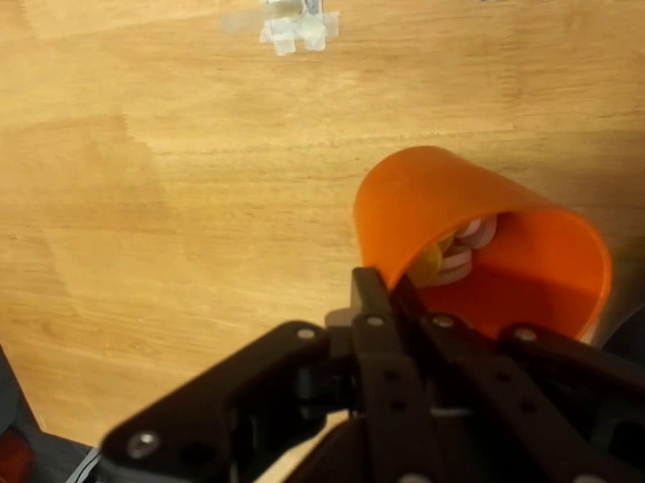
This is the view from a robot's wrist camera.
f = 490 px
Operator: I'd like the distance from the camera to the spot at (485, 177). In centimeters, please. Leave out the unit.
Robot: 17.3
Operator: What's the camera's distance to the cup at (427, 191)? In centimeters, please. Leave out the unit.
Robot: 17.2
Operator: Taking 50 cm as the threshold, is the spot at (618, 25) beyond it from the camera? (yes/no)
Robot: No
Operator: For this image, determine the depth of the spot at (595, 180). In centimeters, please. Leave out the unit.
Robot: 26.9
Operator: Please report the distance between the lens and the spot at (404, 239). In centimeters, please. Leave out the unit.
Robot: 15.9
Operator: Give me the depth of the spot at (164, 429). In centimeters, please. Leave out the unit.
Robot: 8.7
